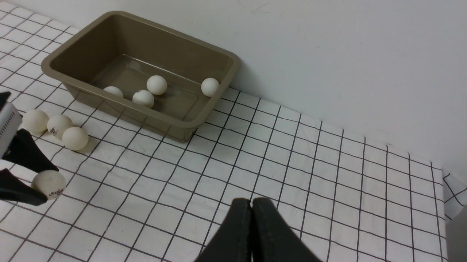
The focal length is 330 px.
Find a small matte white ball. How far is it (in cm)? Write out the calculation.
Position in the image: (156, 84)
Edge pixels: (157, 75), (157, 95)
Span in pixels = 95 - 75 = 20 px
Real span ~ 3.9 cm
Distance from the camera = focal length * real span / span in pixels = 330 * 3.9 / 20 = 64.3 cm
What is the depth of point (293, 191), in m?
0.595
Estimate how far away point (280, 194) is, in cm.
58.7
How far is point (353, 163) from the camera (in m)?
0.660
